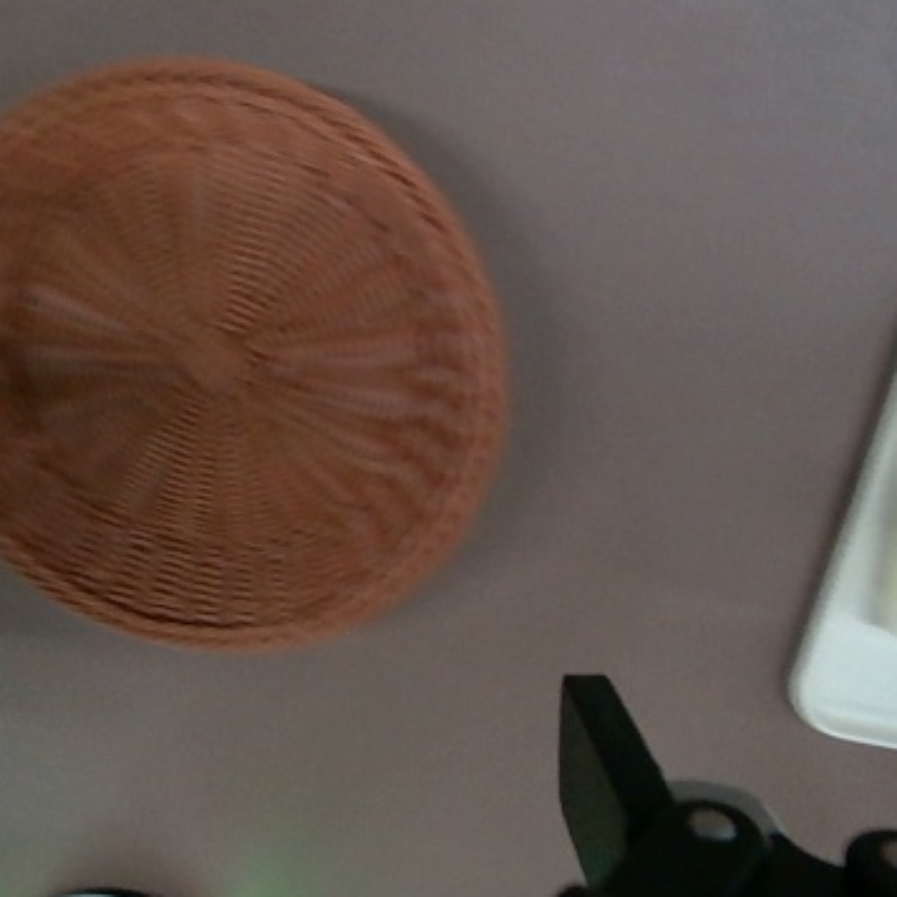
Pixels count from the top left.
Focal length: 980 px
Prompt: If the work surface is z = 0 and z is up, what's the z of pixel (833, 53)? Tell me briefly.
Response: Its height is 0.0 cm.

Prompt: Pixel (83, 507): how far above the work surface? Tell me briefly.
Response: Its height is 2.3 cm.

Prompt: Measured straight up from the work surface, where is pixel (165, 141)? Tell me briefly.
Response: It's 1.5 cm up.

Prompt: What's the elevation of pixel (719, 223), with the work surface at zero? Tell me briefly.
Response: It's 0.0 cm up.

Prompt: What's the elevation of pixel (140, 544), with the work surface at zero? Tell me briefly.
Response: Its height is 2.5 cm.

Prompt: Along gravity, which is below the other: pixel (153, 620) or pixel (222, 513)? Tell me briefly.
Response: Pixel (222, 513) is lower.

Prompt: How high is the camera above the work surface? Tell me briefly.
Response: The camera is at 48.5 cm.

